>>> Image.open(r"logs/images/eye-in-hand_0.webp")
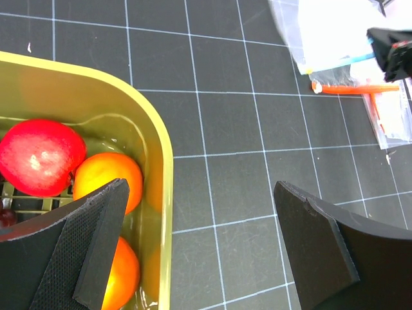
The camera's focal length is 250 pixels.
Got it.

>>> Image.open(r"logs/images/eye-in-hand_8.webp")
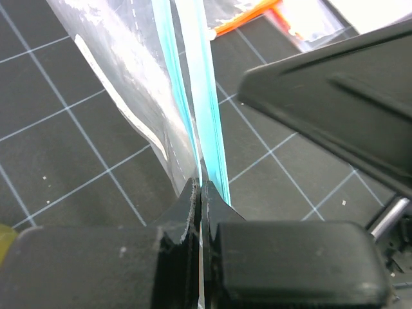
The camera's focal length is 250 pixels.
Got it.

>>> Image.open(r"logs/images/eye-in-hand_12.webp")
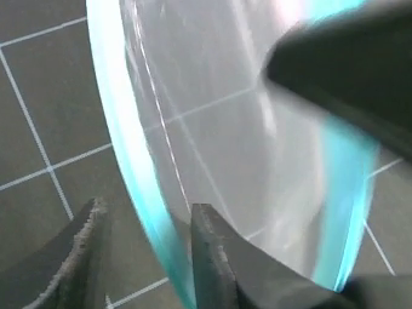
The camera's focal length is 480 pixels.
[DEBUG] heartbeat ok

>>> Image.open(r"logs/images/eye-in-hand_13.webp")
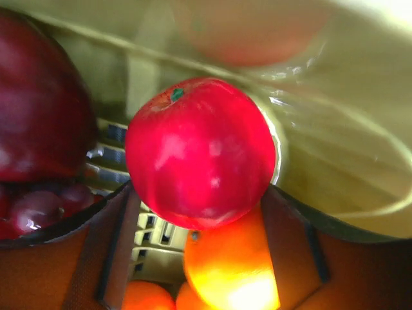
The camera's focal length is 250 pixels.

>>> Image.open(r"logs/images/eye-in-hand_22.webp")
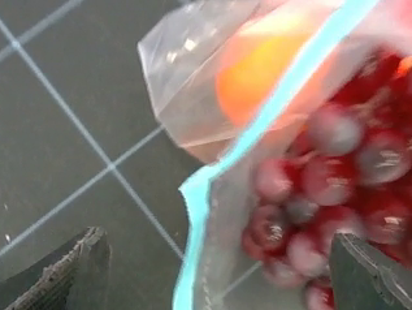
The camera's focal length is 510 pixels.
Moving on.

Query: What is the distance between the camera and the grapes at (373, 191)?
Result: Approximately 209 mm.
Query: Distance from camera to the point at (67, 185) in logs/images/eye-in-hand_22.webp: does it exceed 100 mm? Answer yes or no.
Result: Yes.
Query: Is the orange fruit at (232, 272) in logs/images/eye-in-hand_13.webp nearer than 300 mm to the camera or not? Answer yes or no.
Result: Yes.
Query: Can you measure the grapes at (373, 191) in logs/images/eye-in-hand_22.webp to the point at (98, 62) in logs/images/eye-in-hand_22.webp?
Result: Somewhere around 213 mm.
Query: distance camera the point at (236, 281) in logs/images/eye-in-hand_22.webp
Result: Estimated at 316 mm.
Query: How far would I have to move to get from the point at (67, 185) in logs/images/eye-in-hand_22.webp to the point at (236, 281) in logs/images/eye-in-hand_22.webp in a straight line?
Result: Looks like 124 mm.
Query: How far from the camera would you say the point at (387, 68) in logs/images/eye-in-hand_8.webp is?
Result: The point at (387, 68) in logs/images/eye-in-hand_8.webp sits about 87 mm away.
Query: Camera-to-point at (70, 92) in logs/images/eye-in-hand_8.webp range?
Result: I'd estimate 356 mm.
